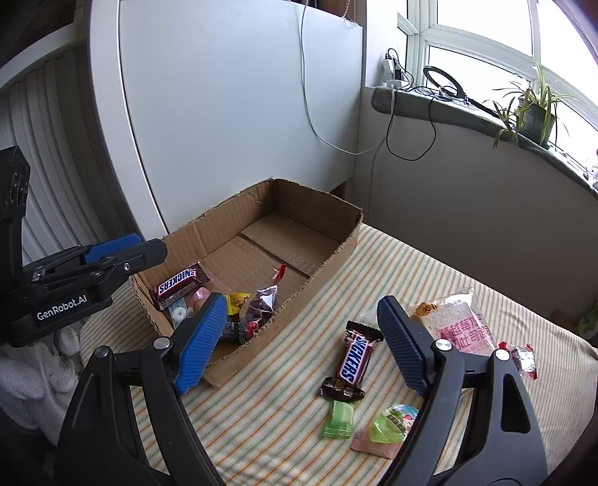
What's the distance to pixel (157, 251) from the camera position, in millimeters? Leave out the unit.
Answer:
159
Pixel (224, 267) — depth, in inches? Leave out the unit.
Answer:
11
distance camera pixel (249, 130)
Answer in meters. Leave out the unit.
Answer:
0.36
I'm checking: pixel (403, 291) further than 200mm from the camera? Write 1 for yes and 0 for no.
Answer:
1
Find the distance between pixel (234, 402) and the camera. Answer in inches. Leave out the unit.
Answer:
6
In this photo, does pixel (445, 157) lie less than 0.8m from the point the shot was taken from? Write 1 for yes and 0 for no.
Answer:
1
